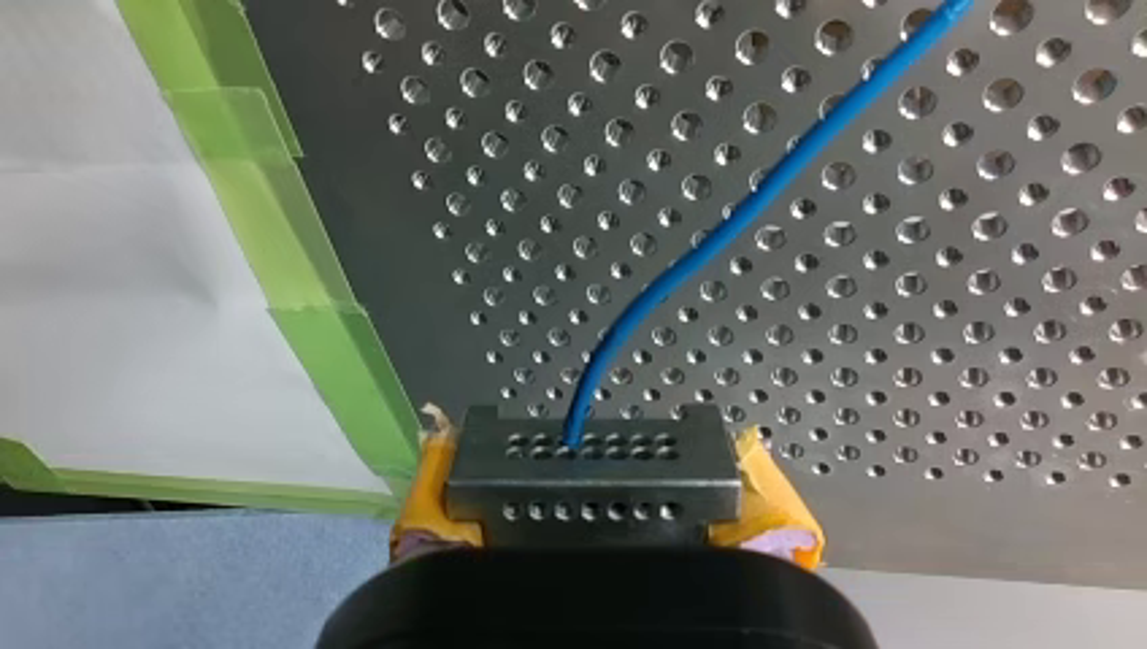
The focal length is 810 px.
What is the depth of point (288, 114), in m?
0.269
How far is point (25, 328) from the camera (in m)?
0.402
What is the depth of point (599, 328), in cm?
30.1
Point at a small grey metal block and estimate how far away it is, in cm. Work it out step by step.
Pixel: (634, 490)
Edges: (450, 475), (737, 475)
Apparent size = 737 - 450 = 287 px
True size ≈ 3.8 cm
Distance from the camera = focal length * true size / apparent size = 810 * 3.8 / 287 = 10.7 cm
